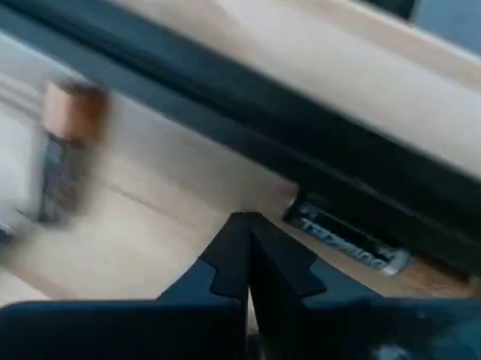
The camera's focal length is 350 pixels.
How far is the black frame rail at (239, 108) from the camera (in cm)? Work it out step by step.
Physical span ≈ 2.1 cm
Opposite edges: (223, 144), (257, 73)
Apparent span = sqrt((257 - 223)^2 + (144 - 73)^2) = 79 px
Depth = focal length * physical span / apparent span = 350 * 2.1 / 79 = 9.3 cm
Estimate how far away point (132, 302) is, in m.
0.035
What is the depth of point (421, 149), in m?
0.086
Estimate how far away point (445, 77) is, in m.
0.082
